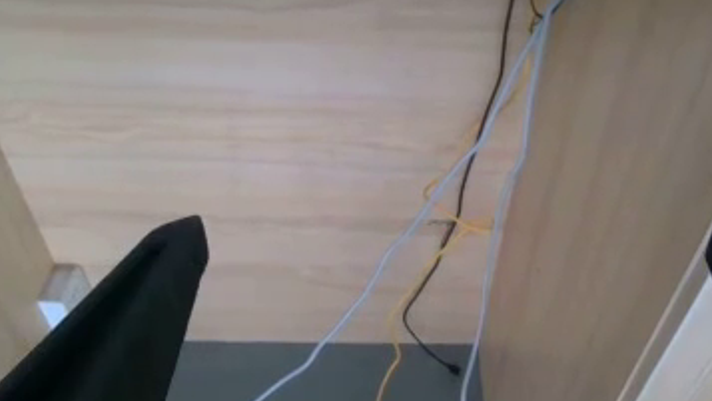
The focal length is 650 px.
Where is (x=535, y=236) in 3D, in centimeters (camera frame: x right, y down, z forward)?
(24.0, 4.8, 87.5)

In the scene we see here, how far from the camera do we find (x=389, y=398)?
1.21 meters

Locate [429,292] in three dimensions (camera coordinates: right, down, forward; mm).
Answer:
(136, 166, 1190)

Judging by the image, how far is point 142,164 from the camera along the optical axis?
1.05 meters

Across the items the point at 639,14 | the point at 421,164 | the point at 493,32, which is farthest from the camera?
the point at 421,164

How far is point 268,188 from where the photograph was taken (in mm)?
1063

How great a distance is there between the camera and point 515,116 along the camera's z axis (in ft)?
3.04

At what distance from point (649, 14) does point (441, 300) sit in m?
0.74

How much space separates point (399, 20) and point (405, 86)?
9.3 centimetres

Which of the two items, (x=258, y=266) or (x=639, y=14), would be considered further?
(x=258, y=266)

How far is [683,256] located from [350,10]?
55.5 centimetres

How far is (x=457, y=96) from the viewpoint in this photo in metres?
0.93

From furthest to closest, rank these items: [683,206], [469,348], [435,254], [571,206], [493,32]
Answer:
1. [469,348]
2. [435,254]
3. [493,32]
4. [571,206]
5. [683,206]

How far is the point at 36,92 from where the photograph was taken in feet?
3.22

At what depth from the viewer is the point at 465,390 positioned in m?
1.20

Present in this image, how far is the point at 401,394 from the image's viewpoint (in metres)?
1.21

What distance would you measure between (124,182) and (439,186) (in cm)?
48.1

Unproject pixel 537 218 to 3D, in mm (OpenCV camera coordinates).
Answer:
(240, 24, 866)

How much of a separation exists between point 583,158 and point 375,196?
0.42 metres

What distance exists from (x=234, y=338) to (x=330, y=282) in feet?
0.84

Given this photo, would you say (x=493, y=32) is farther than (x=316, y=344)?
No

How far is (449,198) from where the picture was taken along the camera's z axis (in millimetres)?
1043
